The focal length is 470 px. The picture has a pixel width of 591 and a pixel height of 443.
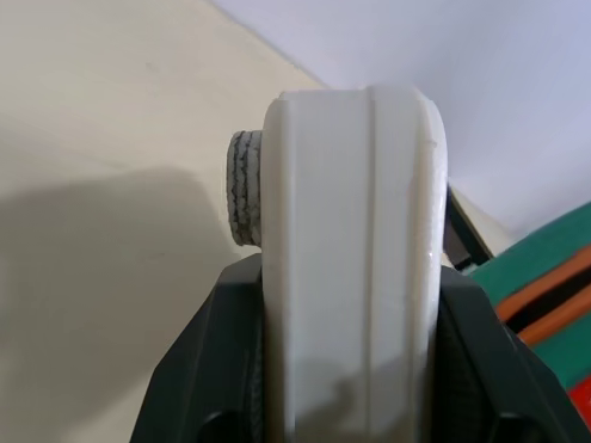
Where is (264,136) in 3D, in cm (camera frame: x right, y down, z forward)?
(-0.5, -1.3, 7.5)

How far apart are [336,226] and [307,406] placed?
27mm

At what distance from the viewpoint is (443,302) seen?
7.3 centimetres

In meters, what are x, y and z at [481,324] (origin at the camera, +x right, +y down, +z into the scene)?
(0.027, 0.015, 0.067)

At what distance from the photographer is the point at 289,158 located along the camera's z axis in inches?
2.81

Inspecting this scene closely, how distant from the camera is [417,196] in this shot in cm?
6.9

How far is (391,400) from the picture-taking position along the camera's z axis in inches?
2.66

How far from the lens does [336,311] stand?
0.223 ft

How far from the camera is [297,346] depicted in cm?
6.8

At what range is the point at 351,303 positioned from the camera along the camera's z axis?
0.223 ft

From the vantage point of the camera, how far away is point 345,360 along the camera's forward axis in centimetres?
6.8

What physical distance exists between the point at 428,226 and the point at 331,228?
0.01 meters

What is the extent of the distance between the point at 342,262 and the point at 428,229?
0.01 metres

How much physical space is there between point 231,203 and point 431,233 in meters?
0.03

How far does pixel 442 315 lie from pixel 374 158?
0.086 ft

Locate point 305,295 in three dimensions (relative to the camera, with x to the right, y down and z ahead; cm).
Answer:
(0.1, 1.1, 6.8)

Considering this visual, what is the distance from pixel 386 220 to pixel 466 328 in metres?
0.02

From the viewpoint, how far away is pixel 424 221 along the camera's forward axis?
6.8 centimetres
